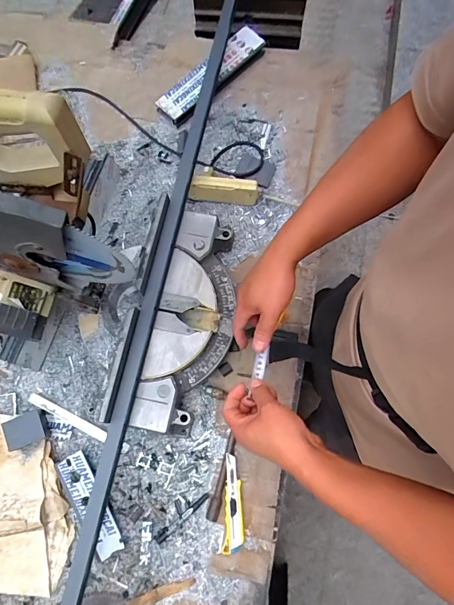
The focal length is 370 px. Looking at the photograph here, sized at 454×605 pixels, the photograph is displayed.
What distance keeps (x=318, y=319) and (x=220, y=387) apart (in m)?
0.26

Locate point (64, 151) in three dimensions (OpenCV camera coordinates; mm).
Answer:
(-184, -170, 423)

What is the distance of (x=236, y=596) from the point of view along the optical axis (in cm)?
67.1

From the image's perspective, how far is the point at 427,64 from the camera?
1.338 ft

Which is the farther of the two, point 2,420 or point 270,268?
point 2,420

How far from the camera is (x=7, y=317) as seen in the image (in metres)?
0.62

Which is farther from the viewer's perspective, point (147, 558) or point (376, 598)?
point (376, 598)

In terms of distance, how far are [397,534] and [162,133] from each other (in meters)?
0.97

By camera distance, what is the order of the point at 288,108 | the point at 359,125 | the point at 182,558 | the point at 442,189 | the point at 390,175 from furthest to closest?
the point at 359,125
the point at 288,108
the point at 182,558
the point at 390,175
the point at 442,189

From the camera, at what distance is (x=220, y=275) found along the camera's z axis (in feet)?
2.66

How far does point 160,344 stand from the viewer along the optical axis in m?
0.73

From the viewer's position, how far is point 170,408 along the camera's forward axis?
0.70 meters

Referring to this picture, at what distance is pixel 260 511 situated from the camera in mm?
716

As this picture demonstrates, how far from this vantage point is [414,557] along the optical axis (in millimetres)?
342

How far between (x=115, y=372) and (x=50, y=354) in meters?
0.23

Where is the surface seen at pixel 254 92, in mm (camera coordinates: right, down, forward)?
(73, -567, 1036)

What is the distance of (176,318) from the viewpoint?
0.76 m

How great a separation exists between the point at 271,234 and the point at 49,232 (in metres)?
0.57

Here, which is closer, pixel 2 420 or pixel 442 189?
pixel 442 189

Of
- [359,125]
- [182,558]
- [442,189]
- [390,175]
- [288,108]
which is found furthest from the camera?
[359,125]

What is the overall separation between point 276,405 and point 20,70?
1.14m

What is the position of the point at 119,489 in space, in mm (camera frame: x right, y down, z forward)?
(-222, 388, 736)

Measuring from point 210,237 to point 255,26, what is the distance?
735 millimetres
